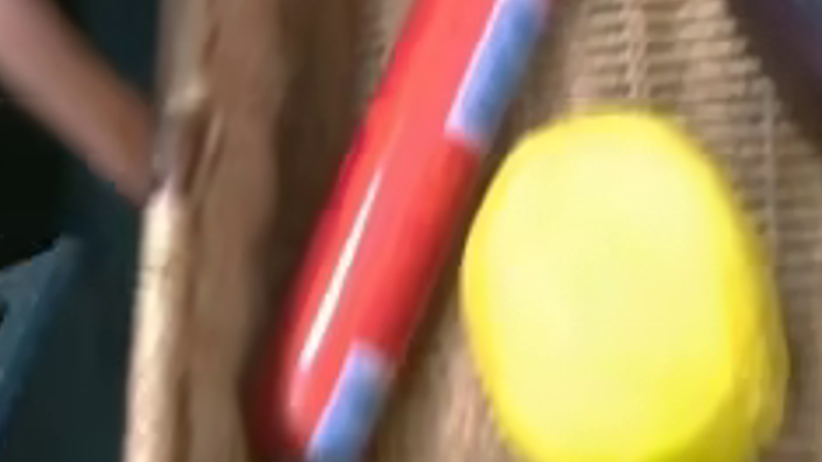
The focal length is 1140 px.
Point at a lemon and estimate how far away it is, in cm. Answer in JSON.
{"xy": [624, 320], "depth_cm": 20.4}
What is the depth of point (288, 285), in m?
0.258
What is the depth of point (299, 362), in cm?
24.3
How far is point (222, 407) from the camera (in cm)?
23.1
